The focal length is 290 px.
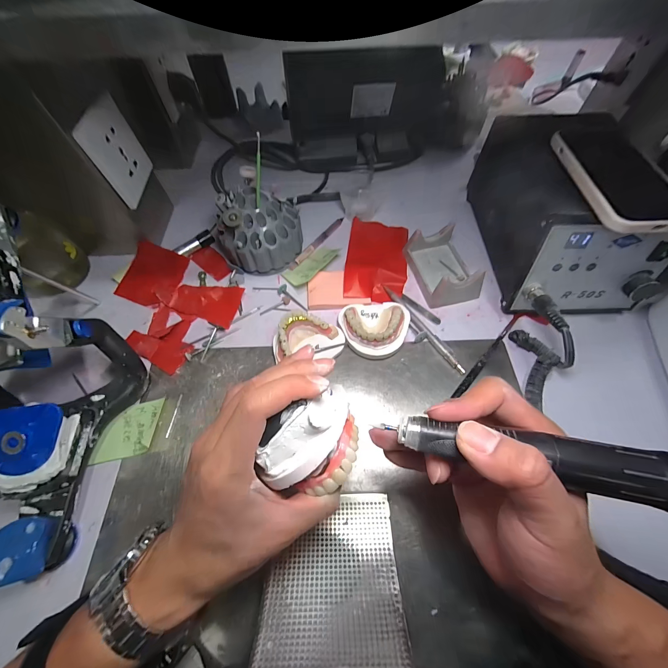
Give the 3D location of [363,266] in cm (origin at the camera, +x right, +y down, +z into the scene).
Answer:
(3.8, -8.7, 36.5)

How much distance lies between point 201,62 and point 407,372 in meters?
0.658

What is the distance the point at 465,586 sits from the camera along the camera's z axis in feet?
0.730

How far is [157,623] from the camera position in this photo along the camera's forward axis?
0.160 metres

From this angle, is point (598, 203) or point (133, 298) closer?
point (598, 203)

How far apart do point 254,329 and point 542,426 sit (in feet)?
0.929

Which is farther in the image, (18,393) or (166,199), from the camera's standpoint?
(166,199)

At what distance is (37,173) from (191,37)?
379 mm

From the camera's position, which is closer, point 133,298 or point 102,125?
point 102,125

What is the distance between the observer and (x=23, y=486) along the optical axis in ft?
0.738

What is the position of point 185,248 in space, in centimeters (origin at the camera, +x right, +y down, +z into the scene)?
(-20.1, -11.6, 38.6)

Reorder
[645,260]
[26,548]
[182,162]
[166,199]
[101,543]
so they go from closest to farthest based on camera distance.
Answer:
[26,548] → [101,543] → [645,260] → [166,199] → [182,162]

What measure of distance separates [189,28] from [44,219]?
420 mm

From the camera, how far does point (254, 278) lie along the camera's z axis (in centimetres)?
37.6

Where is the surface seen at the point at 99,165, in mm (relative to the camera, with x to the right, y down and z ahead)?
(-246, -177, 300)

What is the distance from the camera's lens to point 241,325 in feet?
1.125

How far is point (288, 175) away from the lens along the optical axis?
1.623 ft

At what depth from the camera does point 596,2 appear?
0.570m

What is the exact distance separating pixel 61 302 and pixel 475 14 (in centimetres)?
109.6

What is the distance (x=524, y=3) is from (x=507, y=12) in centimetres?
3.6

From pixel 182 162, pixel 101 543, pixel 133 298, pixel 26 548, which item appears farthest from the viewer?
pixel 182 162

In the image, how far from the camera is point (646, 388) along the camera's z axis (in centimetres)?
29.7

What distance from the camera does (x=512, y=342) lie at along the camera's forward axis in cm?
32.5
